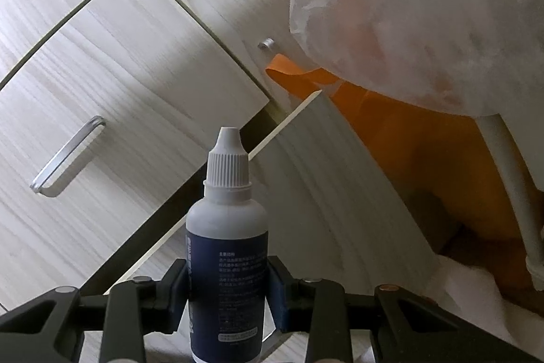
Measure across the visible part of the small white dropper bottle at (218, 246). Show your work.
True size ≈ 2.8 cm
Edge pixels: (186, 247), (268, 245)
Size in pixels = √((268 - 186)² + (247 - 245)²) = 82 px
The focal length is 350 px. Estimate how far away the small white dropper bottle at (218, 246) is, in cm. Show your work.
Distance = focal length × true size / size in pixels = 350 × 2.8 / 82 = 12.0 cm
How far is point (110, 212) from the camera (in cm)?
32.7
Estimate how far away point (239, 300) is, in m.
0.114
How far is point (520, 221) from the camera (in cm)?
20.0
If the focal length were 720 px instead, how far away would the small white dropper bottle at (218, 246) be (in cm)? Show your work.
Distance = focal length × true size / size in pixels = 720 × 2.8 / 82 = 24.6 cm
